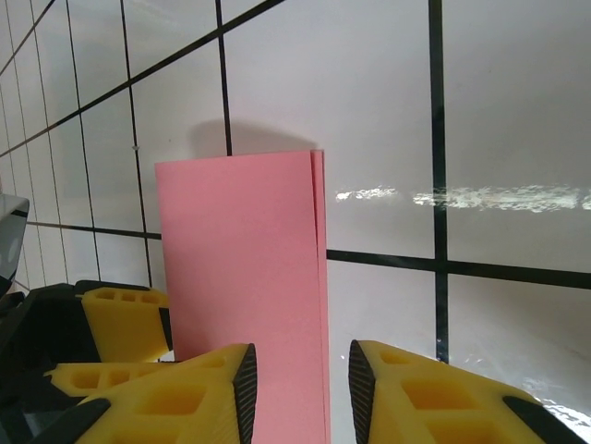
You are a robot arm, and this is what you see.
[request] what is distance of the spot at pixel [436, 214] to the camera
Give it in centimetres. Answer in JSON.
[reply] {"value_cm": 11}
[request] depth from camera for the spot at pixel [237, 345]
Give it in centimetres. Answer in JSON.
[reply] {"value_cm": 9}
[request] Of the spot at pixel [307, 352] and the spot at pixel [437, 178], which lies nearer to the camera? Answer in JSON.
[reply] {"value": "spot at pixel [437, 178]"}
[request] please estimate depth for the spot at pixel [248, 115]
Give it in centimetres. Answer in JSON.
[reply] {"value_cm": 16}
